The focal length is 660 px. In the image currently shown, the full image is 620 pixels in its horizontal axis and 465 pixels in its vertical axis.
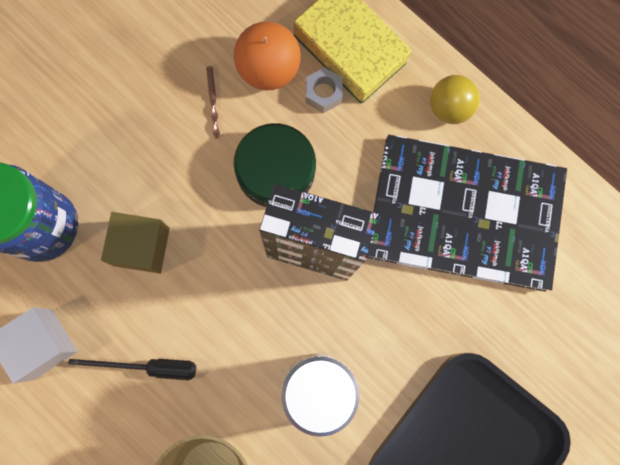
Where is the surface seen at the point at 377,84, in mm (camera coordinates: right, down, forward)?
(71, -157, 694)

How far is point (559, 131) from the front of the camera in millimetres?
1544

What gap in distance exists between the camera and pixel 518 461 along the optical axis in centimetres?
65.9

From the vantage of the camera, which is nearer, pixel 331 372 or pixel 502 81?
pixel 331 372

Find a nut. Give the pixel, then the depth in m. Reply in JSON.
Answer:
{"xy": [326, 79], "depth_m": 0.709}

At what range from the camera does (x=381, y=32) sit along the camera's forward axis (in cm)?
69.7

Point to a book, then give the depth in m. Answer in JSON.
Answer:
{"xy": [468, 213], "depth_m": 0.685}

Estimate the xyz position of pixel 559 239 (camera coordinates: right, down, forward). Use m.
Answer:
(0.267, 0.007, 0.701)

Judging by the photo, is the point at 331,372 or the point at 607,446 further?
the point at 607,446

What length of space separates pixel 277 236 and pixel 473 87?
0.956 ft

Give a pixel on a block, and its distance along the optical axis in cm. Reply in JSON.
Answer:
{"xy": [33, 345], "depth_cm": 61.7}

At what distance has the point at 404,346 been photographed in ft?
2.22

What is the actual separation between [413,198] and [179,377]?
0.30 metres

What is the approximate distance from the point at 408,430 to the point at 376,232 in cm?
20.2

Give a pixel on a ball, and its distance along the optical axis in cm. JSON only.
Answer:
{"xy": [454, 99], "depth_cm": 67.1}

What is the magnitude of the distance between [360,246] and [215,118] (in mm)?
270

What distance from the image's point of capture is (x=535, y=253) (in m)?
0.68

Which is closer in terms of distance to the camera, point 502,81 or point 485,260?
point 485,260

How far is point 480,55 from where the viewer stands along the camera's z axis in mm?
1569

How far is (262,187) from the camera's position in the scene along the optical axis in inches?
26.17

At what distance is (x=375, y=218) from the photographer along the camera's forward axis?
521 mm
